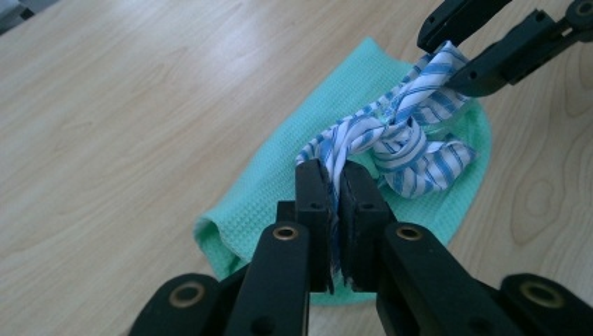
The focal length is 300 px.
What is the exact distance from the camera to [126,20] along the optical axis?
0.964 feet

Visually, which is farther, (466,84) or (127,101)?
(127,101)

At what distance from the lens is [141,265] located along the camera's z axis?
17.2 centimetres

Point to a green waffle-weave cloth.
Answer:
(280, 174)

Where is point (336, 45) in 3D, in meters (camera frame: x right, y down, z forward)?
(0.032, -0.099, 0.244)

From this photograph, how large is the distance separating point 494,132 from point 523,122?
2.0 cm

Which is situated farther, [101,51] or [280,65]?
[101,51]

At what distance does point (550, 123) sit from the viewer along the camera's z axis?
7.36 inches

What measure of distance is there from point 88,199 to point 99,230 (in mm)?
26

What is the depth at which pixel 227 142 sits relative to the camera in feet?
0.68

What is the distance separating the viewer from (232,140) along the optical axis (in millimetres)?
208

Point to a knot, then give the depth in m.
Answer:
(397, 136), 0.140 m

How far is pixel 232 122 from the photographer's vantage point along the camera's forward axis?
216 mm

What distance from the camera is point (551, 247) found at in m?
0.15

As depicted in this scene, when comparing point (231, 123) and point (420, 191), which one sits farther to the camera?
point (231, 123)

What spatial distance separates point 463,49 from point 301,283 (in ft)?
0.79

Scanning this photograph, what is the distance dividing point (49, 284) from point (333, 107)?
199mm

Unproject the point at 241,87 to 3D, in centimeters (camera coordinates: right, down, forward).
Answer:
(-4.2, -6.2, 23.2)

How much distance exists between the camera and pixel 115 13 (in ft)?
0.99
